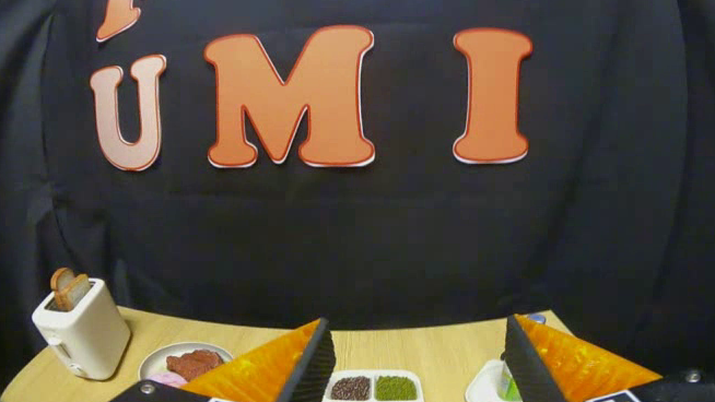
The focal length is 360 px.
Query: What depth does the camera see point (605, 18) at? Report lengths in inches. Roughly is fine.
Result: About 22 in
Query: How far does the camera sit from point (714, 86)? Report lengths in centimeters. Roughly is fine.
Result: About 44 cm
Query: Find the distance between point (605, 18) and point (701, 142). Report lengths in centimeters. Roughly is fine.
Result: About 40 cm
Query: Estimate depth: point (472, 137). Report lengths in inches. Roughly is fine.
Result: About 26 in
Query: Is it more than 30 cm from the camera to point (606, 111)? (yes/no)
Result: Yes
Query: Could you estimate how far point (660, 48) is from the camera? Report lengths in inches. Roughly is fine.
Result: About 20 in
